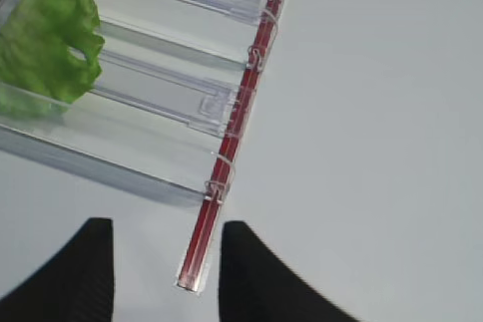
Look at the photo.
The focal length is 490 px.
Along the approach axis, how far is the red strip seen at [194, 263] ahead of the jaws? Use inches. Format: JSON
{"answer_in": 5.1}
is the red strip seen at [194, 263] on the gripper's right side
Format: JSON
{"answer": true}
